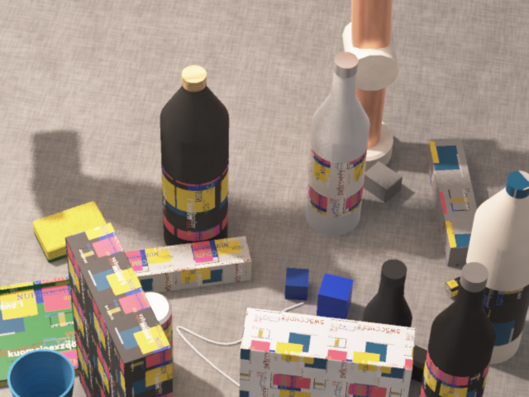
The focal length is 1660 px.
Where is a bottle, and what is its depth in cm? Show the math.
Position in the image: (337, 154)
Endpoints: (310, 141), (367, 145)
Size in pixels = sqrt((367 - 310)^2 + (145 - 141)^2) = 57 px
True size ≈ 7.5 cm
Distance from the camera = focal length * true size / size in pixels = 1660 * 7.5 / 57 = 218.4 cm
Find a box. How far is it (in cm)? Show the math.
Position in the image: (452, 197)
Endpoints: (436, 205), (474, 197)
Size in pixels = sqrt((474 - 436)^2 + (205 - 197)^2) = 39 px
True size ≈ 5.3 cm
Distance from the camera = focal length * true size / size in pixels = 1660 * 5.3 / 39 = 225.6 cm
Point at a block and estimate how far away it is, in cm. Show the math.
Position in the image: (334, 297)
Endpoints: (318, 294), (351, 299)
Size in pixels = sqrt((351 - 318)^2 + (299 - 294)^2) = 33 px
True size ≈ 4.3 cm
Distance from the camera = focal length * true size / size in pixels = 1660 * 4.3 / 33 = 216.3 cm
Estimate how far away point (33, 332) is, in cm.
215.6
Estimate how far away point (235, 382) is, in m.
2.11
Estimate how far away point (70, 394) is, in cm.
201.3
